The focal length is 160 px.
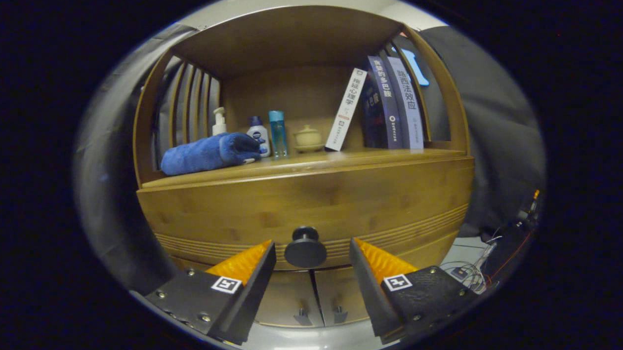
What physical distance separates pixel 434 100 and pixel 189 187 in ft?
3.183

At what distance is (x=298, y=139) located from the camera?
1.359 feet

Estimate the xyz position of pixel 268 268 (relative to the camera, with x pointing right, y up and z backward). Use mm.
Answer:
(-36, -89, -110)

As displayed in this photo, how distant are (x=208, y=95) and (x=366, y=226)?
561 mm

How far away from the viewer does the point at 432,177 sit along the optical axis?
175 mm

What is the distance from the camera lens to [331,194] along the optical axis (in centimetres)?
16.9

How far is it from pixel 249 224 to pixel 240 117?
18.05 inches

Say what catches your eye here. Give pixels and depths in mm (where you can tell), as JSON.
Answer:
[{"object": "lidded cup", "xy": [309, 138], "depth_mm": 406}, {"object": "closed drawer", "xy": [311, 204], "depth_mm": 169}, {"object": "countertop shelf", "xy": [390, 156], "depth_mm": 180}, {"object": "pump bottle", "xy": [219, 121], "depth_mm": 386}, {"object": "round dark knob", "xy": [305, 249]}, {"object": "rolled blue towel", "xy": [208, 153], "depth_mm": 212}]

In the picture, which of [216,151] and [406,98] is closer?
[216,151]

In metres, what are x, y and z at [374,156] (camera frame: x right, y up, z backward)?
(0.075, 0.025, -0.181)

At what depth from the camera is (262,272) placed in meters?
0.093

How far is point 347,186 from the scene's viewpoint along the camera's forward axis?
169 mm

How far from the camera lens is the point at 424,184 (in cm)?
17.6

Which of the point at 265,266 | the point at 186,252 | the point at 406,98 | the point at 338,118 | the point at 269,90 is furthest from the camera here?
the point at 269,90

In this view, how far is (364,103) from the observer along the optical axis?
0.385 m

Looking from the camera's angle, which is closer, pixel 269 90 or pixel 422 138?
pixel 422 138

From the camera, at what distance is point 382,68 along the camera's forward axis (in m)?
0.262

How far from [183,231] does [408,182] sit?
12.80 inches
